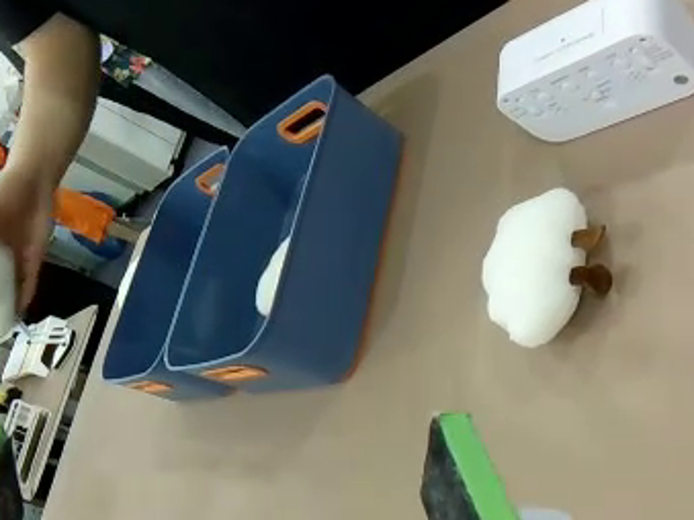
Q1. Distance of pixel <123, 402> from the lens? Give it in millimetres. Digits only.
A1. 1037

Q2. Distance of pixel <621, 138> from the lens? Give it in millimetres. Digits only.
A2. 466

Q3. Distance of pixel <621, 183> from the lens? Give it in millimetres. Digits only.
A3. 454

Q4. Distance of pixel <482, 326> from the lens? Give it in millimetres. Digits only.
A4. 509

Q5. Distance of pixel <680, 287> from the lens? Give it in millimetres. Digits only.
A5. 388

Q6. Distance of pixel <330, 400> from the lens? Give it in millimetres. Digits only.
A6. 620

